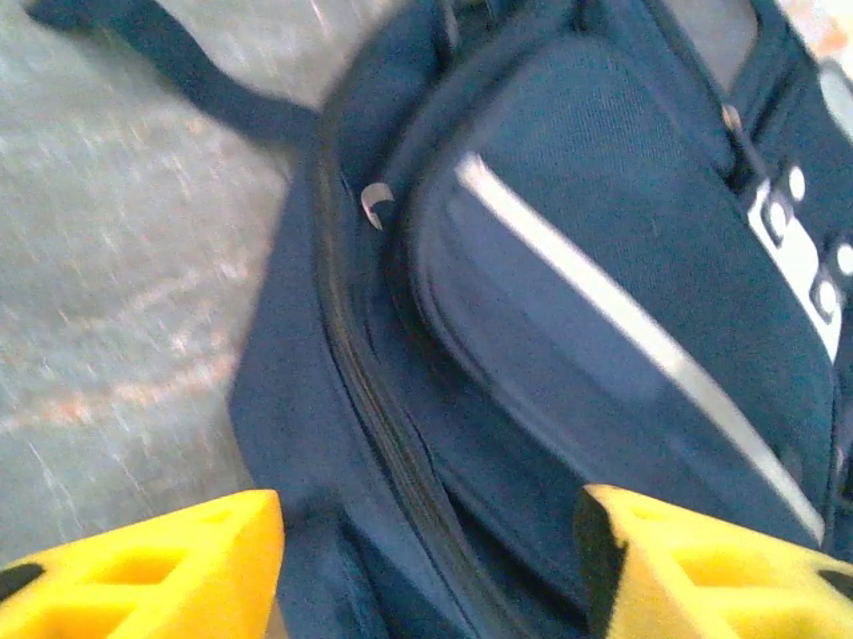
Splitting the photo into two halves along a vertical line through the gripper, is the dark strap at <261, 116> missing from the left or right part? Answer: right
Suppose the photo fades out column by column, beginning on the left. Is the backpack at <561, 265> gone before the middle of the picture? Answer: no
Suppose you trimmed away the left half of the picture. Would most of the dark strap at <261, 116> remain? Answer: no
